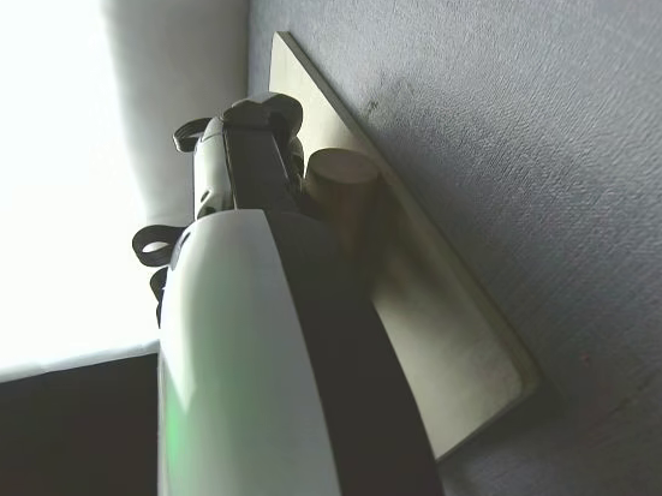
Taking depth into account, what's the distance between point (343, 15) and point (411, 208)?
9.5 cm
i need the depth for point (411, 208)
13.5 cm
What's the camera depth reading for point (443, 217)?
12.5 cm
